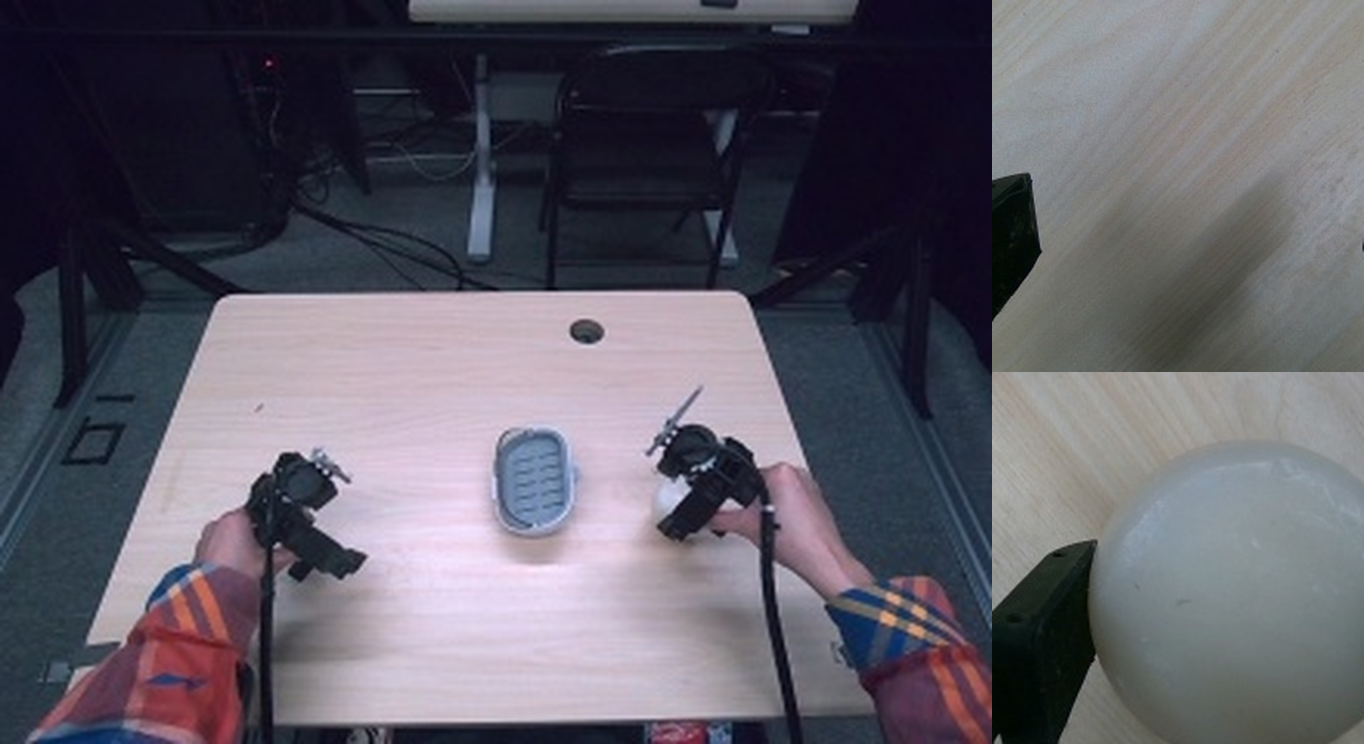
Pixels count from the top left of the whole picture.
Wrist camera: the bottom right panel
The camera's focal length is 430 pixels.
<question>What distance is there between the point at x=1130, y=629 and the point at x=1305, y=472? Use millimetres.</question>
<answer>43 mm</answer>
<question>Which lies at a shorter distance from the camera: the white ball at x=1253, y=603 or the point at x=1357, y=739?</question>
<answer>The white ball at x=1253, y=603 is closer.</answer>
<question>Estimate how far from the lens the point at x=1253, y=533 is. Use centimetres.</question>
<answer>I'd estimate 7.4 cm.</answer>
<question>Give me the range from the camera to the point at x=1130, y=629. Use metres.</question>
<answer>Its depth is about 0.081 m.</answer>
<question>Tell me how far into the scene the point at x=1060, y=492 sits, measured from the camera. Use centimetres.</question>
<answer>It's roughly 13.9 cm from the lens.</answer>
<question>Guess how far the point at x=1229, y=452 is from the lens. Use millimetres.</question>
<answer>Somewhere near 78 mm.</answer>
